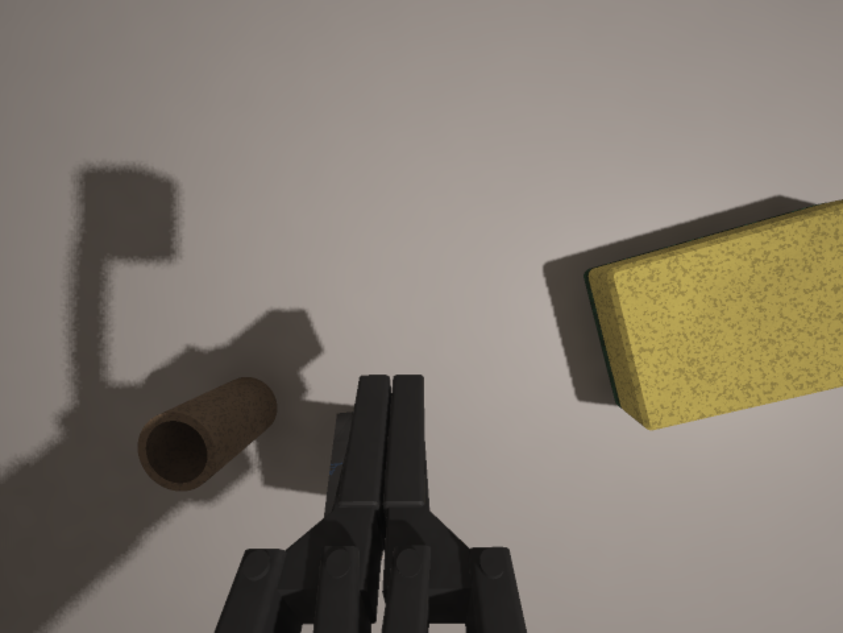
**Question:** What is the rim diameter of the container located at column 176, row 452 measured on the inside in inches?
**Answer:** 1.1 in

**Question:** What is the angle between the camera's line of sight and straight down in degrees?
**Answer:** 8 deg

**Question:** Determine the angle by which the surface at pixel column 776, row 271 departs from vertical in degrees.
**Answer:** 90 deg

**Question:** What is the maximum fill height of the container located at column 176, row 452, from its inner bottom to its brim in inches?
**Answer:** 1.9 in

